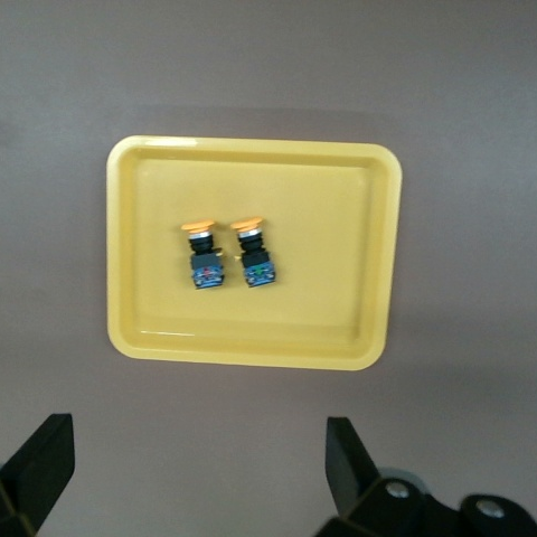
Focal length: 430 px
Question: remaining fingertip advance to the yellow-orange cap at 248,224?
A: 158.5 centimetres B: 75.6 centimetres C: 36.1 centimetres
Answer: C

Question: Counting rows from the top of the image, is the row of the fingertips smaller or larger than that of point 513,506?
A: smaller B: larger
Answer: A

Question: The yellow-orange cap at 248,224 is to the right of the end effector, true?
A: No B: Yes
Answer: B

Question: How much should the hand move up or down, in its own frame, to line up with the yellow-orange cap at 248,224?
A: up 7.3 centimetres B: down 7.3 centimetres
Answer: A

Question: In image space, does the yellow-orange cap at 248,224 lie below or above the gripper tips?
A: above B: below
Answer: A

